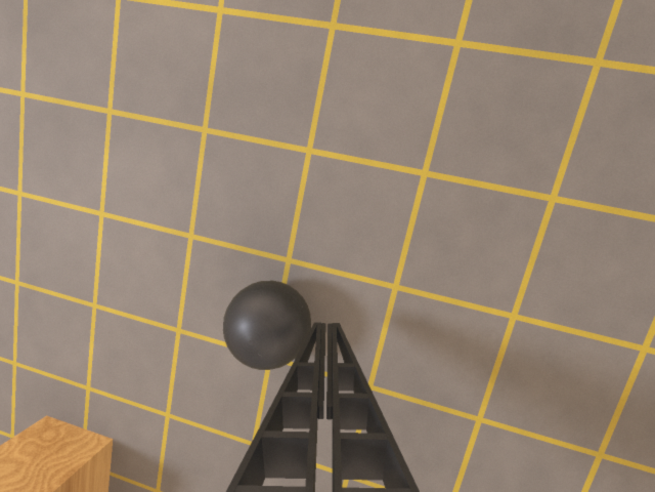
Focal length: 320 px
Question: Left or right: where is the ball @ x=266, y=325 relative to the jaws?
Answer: left

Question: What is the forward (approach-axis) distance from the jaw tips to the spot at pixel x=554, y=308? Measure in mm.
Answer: 17

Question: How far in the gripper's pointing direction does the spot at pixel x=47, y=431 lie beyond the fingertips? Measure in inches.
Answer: 1.2

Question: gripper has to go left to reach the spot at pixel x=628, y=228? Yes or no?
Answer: no

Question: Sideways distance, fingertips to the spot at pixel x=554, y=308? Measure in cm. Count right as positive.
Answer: 10.6

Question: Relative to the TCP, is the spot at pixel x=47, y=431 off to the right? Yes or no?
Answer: no

